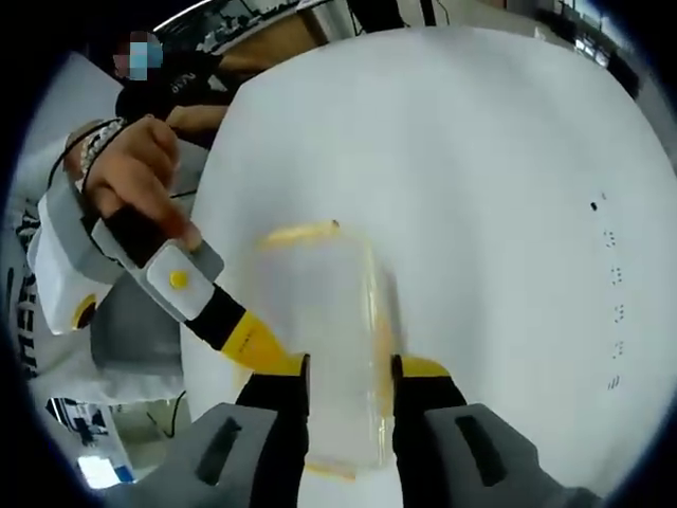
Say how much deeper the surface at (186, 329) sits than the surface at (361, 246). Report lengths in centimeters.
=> Around 6.4 cm.
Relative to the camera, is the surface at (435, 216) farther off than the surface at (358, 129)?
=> No.
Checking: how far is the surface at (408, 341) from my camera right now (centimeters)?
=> Around 18.2 cm.
